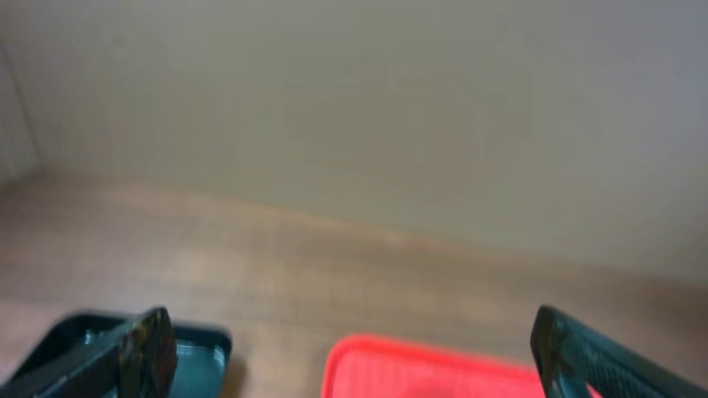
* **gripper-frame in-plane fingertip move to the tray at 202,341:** left by 17.2 cm, down by 24.9 cm
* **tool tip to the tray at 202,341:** 37.5 cm
